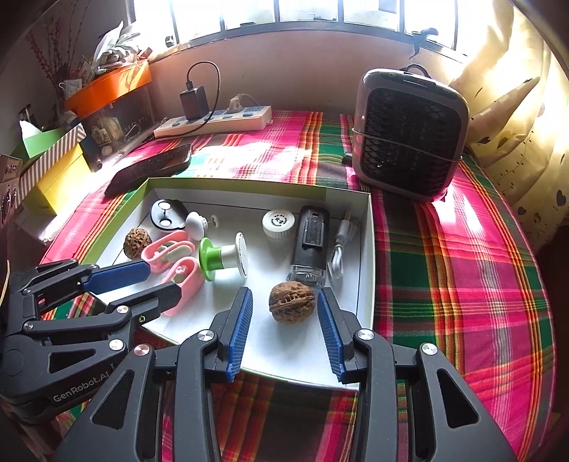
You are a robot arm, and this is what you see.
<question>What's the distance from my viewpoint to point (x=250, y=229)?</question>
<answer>Approx. 19.8 cm</answer>
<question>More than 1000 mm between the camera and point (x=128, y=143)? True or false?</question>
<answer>False</answer>
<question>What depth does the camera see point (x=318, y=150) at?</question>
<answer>Approx. 29.3 cm</answer>
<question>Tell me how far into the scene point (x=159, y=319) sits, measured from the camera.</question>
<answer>Approx. 14.4 cm</answer>
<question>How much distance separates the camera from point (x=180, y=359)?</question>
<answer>Approx. 6.2 cm</answer>
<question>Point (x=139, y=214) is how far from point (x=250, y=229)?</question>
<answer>Approx. 13.7 cm</answer>
